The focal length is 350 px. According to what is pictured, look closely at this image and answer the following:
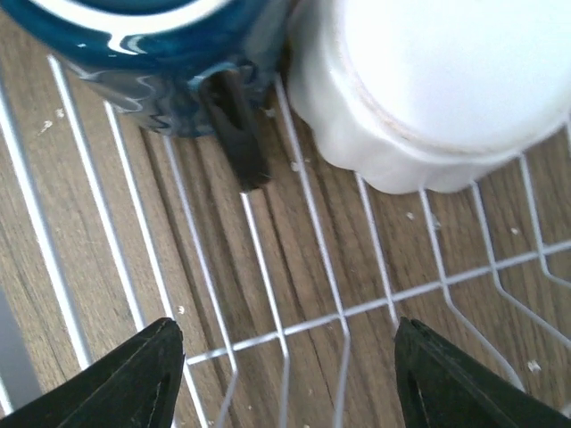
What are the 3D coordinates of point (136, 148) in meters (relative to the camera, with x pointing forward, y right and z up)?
(0.185, -0.079, 0.035)

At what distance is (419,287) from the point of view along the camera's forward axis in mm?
210

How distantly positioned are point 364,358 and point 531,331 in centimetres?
11.1

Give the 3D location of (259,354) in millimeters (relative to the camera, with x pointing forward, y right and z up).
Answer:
(201, -14, -82)

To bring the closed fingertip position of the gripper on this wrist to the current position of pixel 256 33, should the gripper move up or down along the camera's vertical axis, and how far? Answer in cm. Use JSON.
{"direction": "up", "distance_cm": 8.6}

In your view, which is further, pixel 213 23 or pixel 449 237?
pixel 449 237

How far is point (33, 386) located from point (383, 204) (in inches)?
8.62

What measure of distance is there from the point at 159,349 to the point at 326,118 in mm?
119

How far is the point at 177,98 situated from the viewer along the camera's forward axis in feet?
0.36

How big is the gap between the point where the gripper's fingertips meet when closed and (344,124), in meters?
0.09

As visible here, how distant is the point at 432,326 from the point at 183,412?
156mm

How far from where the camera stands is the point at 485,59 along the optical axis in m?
0.13

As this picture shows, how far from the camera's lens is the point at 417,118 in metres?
0.13

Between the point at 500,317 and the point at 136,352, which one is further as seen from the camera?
the point at 500,317

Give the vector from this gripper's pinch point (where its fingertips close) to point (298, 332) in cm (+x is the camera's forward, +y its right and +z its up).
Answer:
(10.7, 0.7, -3.5)

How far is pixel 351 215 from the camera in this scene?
0.20m

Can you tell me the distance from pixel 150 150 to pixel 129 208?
33mm

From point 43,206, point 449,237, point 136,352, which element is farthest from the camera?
point 449,237

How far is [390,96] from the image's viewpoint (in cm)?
13.2

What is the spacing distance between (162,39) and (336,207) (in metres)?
0.14

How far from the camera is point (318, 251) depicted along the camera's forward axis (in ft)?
0.66

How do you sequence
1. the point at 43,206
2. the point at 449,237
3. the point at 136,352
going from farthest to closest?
the point at 449,237, the point at 43,206, the point at 136,352

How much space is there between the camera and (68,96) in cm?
17.9

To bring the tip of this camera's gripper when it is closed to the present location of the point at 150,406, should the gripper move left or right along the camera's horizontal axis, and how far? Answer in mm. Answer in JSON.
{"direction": "left", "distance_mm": 32}

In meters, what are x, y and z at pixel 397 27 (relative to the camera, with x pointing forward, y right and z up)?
(0.130, 0.043, 0.071)

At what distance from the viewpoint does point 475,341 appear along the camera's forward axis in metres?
0.22

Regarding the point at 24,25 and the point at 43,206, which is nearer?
the point at 24,25
